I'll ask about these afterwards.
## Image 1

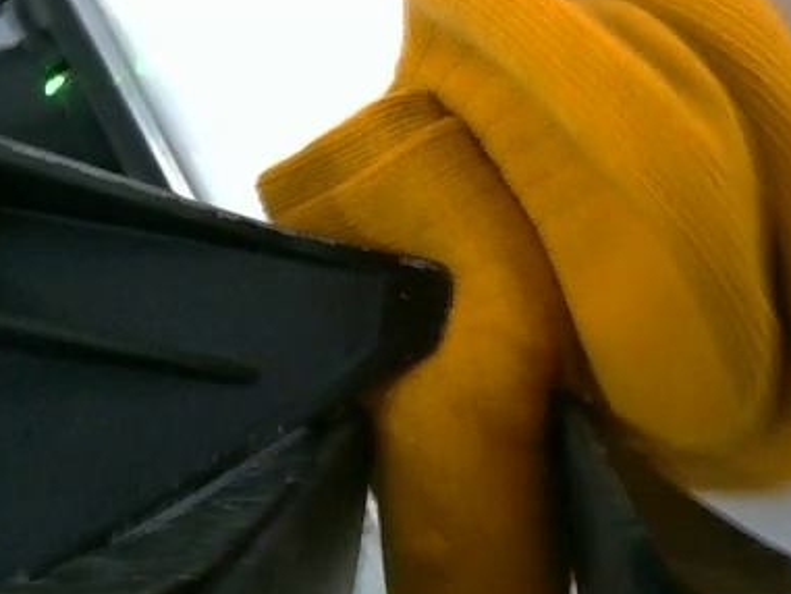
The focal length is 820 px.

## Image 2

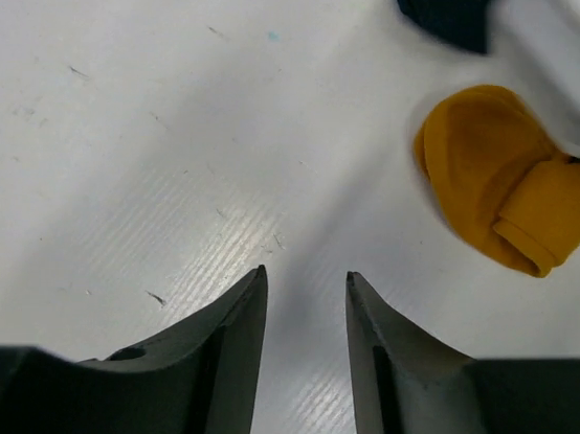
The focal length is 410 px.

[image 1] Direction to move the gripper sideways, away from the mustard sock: left.
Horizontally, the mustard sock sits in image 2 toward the right.
